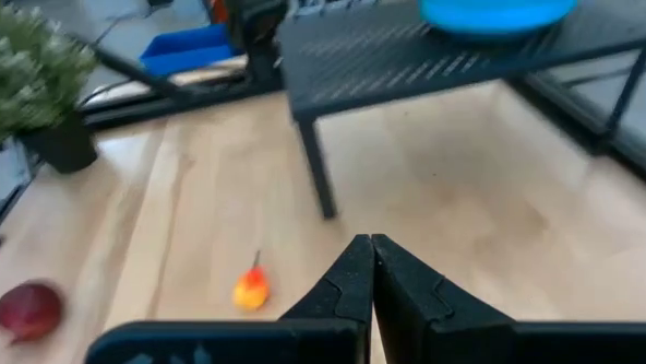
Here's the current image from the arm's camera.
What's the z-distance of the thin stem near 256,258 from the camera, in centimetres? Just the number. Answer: 35.0
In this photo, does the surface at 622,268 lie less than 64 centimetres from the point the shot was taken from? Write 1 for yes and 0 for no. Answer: 1
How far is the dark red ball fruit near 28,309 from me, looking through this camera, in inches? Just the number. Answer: 12.0
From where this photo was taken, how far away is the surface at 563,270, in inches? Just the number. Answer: 11.3
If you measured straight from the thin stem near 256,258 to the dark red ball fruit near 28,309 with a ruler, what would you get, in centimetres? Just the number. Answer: 19.5
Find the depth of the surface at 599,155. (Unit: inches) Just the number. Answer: 14.8
